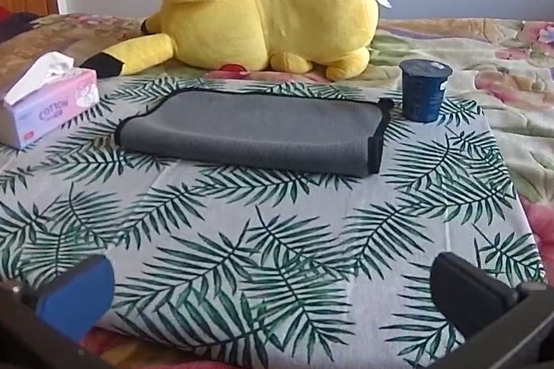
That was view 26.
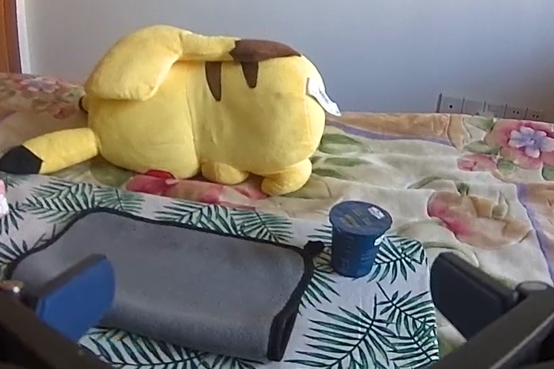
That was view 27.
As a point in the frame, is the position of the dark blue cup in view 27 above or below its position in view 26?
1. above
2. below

2. below

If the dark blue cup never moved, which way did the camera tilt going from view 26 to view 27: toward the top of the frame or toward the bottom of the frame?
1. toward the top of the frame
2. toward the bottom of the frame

1. toward the top of the frame

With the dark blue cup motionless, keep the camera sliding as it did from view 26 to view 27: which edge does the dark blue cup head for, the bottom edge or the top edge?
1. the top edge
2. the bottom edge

2. the bottom edge

